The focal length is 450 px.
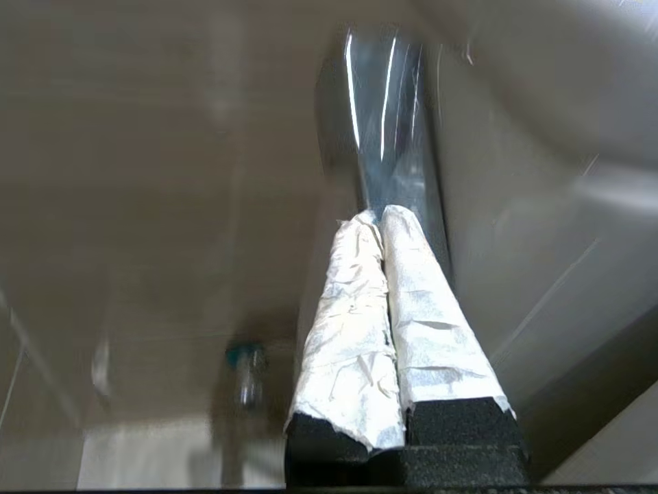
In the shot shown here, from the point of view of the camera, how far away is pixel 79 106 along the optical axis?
0.320m

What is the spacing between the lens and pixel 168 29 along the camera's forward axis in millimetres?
289

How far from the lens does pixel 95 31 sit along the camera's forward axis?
0.283m

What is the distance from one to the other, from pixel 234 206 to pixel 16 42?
195mm

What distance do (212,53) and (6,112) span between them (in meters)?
0.151

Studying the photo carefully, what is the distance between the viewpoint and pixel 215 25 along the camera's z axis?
0.292 metres

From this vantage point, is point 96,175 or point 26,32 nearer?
point 26,32

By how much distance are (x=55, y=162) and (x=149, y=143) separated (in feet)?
0.246

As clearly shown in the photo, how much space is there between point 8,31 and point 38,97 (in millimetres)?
44

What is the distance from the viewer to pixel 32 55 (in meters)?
0.288

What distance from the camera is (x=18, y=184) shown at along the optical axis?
36.2 cm

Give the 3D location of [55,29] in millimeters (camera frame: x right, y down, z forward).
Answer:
(-168, -134, 278)

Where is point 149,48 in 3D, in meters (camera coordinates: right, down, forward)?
(-0.118, -0.130, 0.296)

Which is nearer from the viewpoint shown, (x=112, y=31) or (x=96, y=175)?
(x=112, y=31)

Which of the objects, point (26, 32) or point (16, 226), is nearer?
point (26, 32)

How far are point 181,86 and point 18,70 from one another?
10.1cm

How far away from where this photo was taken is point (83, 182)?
14.54 inches

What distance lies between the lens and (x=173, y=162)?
0.369 meters

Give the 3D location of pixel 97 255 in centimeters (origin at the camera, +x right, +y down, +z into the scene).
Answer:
(-22.3, 0.9, 43.3)

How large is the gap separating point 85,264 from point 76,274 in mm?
20

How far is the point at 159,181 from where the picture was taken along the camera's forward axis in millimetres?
381
